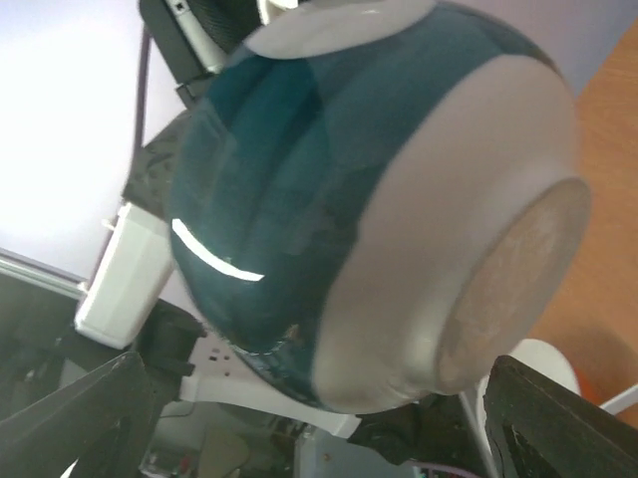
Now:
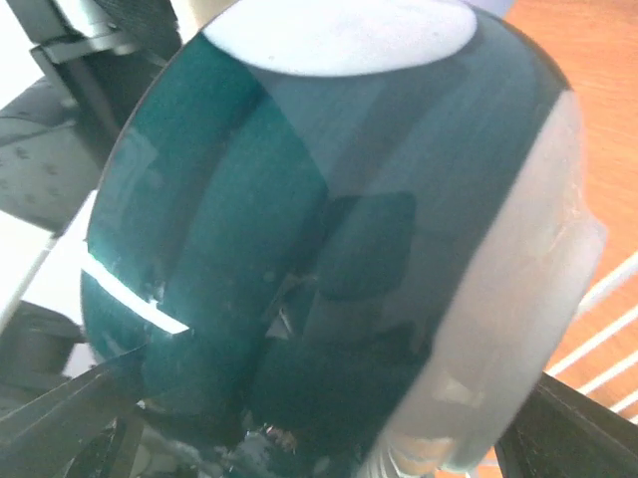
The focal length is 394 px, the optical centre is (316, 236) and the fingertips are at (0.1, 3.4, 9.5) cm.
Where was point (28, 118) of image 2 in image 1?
[174, 139]
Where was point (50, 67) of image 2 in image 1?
[189, 99]
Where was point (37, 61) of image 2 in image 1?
[181, 96]
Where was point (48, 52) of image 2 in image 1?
[188, 88]
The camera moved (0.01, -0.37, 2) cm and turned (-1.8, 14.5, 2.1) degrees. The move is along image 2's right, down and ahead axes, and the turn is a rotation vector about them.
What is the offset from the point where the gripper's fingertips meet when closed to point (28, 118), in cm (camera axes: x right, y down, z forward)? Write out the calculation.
Match in image 1: (174, 139)
Lens distortion: too large to triangulate
Depth ≈ 19.0 cm
Right of the camera ≈ -14.1 cm
Down from the camera ≈ -5.8 cm
From the fingertips = (right, down, depth) - fingertips = (-14.1, -5.8, 19.0) - (0.1, 3.4, 9.5) = (-14.2, -9.2, 9.5) cm
Between the fingers? no
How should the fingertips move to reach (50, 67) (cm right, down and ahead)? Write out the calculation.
Match in image 1: (189, 99)
Lens distortion: too large to triangulate
Depth ≈ 18.2 cm
Right of the camera ≈ -12.5 cm
Down from the camera ≈ -7.9 cm
From the fingertips = (right, down, depth) - fingertips = (-12.5, -7.9, 18.2) - (0.1, 3.4, 9.5) = (-12.6, -11.3, 8.7) cm
Between the fingers? no
